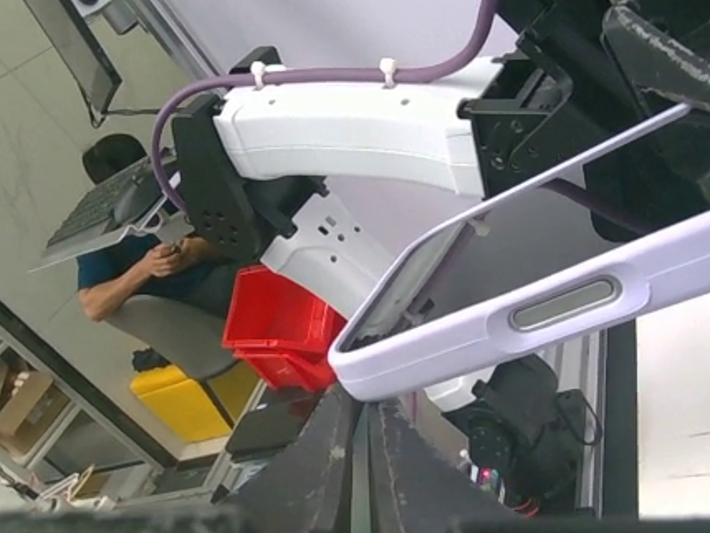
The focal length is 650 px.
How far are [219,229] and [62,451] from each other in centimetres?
256.7

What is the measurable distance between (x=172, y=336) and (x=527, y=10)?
2.081 metres

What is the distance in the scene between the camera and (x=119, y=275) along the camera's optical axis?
6.966 ft

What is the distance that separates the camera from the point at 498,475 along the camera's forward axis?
531mm

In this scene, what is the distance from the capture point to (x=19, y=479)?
2408 mm

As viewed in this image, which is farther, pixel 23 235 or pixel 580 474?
pixel 23 235

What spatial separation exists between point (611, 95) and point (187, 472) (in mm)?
2742

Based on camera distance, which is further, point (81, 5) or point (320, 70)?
point (81, 5)

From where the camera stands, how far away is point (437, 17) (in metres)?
0.675

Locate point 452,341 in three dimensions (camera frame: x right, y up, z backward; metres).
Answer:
(0.017, -0.013, -0.109)

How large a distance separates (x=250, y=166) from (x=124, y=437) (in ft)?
8.425

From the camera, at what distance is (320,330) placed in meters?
0.857

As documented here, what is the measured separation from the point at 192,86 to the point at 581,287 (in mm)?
377

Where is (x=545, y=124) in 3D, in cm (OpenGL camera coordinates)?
(8.5, 6.3, -29.1)

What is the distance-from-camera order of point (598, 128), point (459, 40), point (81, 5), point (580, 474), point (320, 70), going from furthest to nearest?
point (81, 5) → point (459, 40) → point (580, 474) → point (320, 70) → point (598, 128)

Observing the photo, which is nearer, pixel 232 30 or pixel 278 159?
pixel 278 159

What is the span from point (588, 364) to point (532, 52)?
0.463 metres

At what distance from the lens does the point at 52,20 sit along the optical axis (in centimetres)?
68.2

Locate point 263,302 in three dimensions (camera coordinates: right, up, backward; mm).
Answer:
(-134, -54, -957)

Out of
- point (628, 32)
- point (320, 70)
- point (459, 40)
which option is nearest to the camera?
point (628, 32)

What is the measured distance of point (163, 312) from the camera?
2122 millimetres

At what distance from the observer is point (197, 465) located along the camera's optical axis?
2.727 meters

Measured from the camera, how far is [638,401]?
0.592 meters
